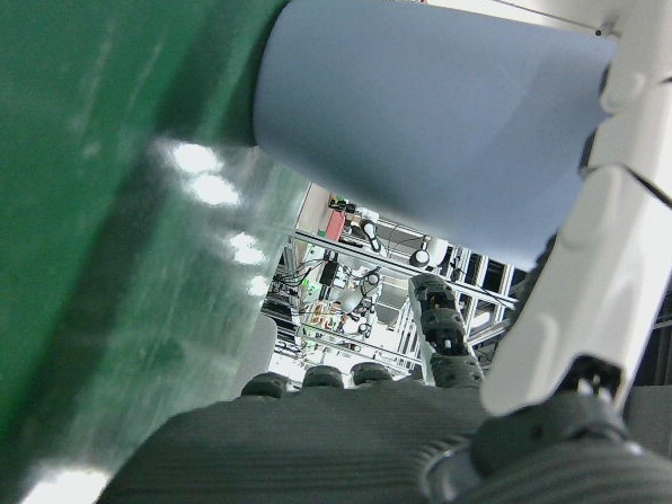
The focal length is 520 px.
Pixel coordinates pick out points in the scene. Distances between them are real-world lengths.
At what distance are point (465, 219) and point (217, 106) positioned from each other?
0.08 metres

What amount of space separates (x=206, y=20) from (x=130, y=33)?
31 millimetres

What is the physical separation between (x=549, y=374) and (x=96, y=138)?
8.4cm

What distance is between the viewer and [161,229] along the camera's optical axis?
5.26 inches

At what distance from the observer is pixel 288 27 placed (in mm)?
158

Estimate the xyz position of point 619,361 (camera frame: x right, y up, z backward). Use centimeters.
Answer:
(3.9, -1.5, -7.1)

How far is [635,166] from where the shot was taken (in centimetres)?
7.6

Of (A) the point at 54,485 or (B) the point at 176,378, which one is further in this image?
(B) the point at 176,378

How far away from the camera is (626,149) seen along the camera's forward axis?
7.8cm

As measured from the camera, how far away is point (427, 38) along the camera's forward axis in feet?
0.46

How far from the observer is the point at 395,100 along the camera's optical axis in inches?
5.54

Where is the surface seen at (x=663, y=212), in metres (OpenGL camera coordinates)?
(0.047, 0.006, -0.075)

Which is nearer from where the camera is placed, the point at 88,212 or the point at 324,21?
the point at 88,212

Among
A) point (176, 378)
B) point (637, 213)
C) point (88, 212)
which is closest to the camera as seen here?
point (637, 213)

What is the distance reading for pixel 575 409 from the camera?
0.229 ft

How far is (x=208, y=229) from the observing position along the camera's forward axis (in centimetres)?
17.0

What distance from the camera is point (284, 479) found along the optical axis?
0.264 feet

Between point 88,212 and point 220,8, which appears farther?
point 220,8

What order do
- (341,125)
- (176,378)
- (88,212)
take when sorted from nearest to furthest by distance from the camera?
1. (88,212)
2. (341,125)
3. (176,378)

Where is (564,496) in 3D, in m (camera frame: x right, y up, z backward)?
(0.028, -0.030, -0.064)

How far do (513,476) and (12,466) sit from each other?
0.10 m

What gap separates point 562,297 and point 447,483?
0.03 meters

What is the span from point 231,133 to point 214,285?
6.4 cm
